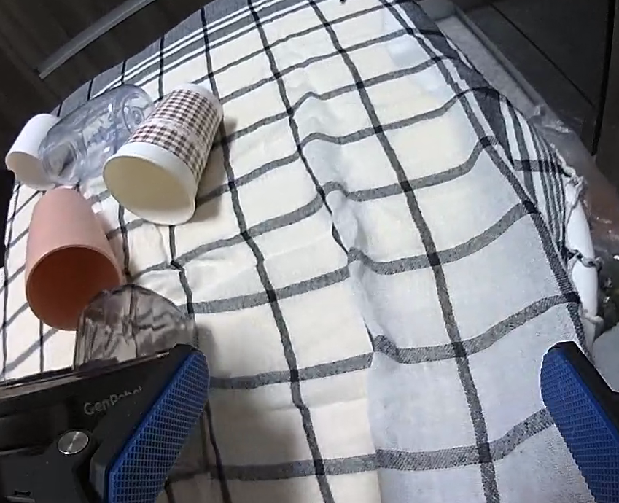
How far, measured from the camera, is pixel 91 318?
233 mm

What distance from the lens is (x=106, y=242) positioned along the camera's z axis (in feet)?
1.00

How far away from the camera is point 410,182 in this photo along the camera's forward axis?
0.26 meters

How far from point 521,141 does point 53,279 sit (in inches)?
13.16

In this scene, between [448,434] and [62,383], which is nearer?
[62,383]

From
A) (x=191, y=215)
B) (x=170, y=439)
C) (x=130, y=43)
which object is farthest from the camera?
(x=130, y=43)

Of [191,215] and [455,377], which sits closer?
[455,377]

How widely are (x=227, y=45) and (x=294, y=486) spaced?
41.4 centimetres

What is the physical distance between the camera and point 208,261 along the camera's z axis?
297mm

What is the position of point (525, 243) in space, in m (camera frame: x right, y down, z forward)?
(0.101, -0.003, 0.194)

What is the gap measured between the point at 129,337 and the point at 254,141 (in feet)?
0.59

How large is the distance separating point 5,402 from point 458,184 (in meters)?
0.24

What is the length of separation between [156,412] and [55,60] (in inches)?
44.87

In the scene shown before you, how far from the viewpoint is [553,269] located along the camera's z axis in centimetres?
17.7

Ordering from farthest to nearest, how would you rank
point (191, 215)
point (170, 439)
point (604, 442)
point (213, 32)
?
point (213, 32) > point (191, 215) > point (170, 439) > point (604, 442)

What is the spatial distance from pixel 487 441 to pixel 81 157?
450 millimetres

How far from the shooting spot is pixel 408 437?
0.587 ft

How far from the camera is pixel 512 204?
20.7cm

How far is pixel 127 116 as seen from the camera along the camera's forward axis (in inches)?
13.80

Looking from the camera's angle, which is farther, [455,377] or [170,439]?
[455,377]

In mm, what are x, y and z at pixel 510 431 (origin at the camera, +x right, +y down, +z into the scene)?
(76, 71, 152)

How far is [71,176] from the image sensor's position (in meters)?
0.44

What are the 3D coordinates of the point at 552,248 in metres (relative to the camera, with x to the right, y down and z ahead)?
(0.110, 0.000, 0.184)
